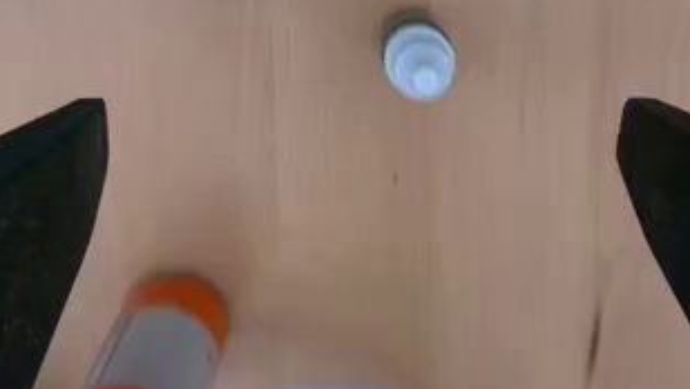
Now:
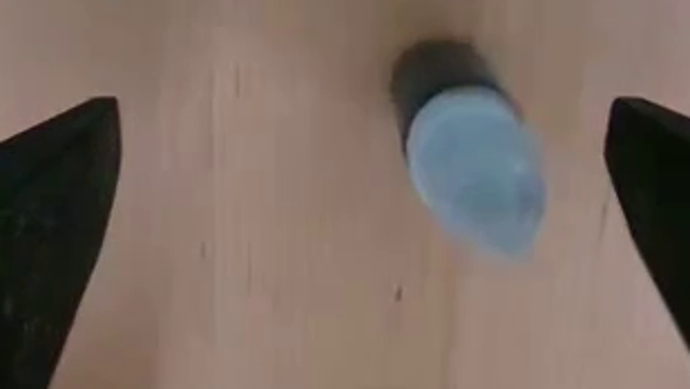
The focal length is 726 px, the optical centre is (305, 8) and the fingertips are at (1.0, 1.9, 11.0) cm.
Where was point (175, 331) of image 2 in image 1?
[253, 213]
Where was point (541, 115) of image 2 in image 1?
[473, 54]
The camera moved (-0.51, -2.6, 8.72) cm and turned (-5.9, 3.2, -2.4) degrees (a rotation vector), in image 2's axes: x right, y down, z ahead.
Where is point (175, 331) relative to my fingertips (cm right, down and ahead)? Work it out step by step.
Same point in image 1: (253, 213)
Lens distortion: small
Corrected for the turn = (253, 213) rotated by (5.9, -3.2, 2.4) degrees = (207, 132)
Disparity in y = 132 - 331 = -199 px
Pixels from centre = 132 - 8 = 124 px
Depth = (focal length * move down - pixels from centre * move ahead) / disparity = (726 * (-2.6) - 124 * 8.72) / (-199) = (-1887.6 - 1081.28) / (-199) = -2968.88 / (-199) = 14.9 cm
Right of the camera = (x - centre x) * depth / focal length = (175 - 305) * 14.9 / 726 = -2.7 cm
Down from the camera = (y - centre y) * depth / focal length = (331 - 8) * 14.9 / 726 = 6.6 cm
Offset = (right, down, depth) - fingertips = (-2.7, 6.6, 14.9) - (1.0, 1.9, 11.0) = (-3.7, 4.7, 3.9) cm
If I closed now, would that point be between the fingertips? no
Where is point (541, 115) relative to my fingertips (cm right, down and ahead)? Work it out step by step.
Same point in image 1: (473, 54)
Lens distortion: small
Corrected for the turn = (473, 54) rotated by (5.9, -3.2, 2.4) degrees = (430, -15)
Disparity in y = -15 - 115 = -130 px
Pixels from centre = -15 - 8 = -23 px
Depth = (focal length * move down - pixels from centre * move ahead) / disparity = (726 * (-2.6) - (-23) * 8.72) / (-130) = (-1887.6 - (-200.56)) / (-130) = -1687.04 / (-130) = 13.0 cm
Right of the camera = (x - centre x) * depth / focal length = (541 - 305) * 13.0 / 726 = 4.2 cm
Down from the camera = (y - centre y) * depth / focal length = (115 - 8) * 13.0 / 726 = 1.9 cm
Offset = (right, down, depth) - fingertips = (4.2, 1.9, 13.0) - (1.0, 1.9, 11.0) = (3.2, 0.0, 2.0) cm
If I closed now, would that point be between the fingertips? no
